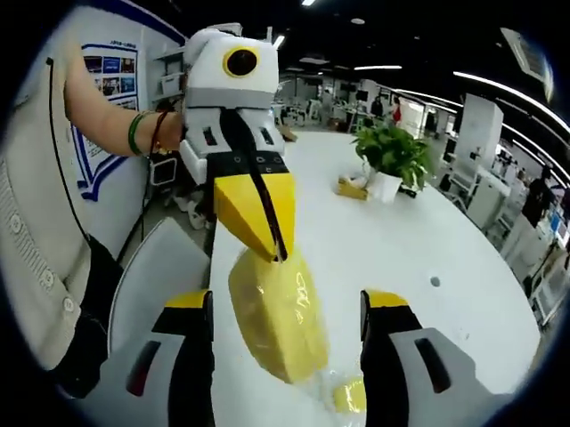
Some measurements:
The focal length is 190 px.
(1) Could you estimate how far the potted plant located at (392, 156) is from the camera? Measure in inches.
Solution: 22in.
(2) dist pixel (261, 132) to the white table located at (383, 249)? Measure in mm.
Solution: Roughly 516mm in a straight line.
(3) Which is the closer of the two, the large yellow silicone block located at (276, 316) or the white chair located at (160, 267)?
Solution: The large yellow silicone block is nearer the lens.
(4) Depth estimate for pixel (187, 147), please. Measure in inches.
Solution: It's 4in away.
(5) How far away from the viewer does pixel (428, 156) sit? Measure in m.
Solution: Close to 0.55m.
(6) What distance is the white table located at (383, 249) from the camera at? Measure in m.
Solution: The depth is 0.51m.
